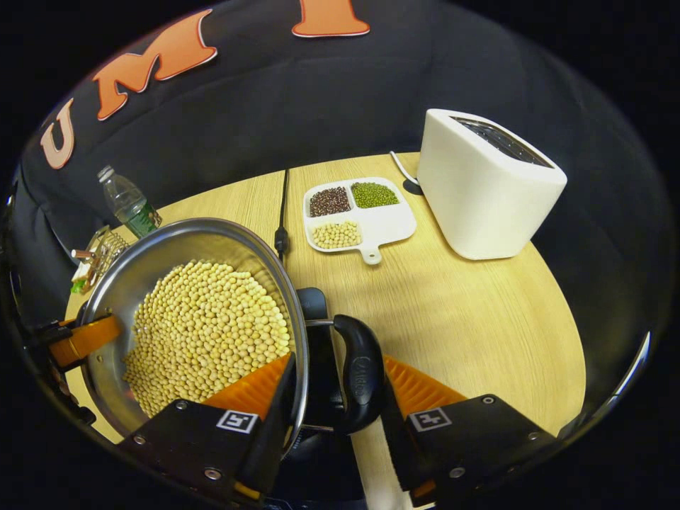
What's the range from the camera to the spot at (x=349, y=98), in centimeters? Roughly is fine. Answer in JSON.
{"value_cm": 37}
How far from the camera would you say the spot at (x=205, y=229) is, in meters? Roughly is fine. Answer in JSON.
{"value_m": 0.19}
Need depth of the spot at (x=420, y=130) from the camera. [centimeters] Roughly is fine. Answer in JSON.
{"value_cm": 45}
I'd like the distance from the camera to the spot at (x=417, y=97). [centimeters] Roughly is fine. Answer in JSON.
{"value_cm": 36}
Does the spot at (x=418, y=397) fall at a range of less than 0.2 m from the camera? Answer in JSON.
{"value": true}
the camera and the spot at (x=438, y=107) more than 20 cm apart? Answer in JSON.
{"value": true}
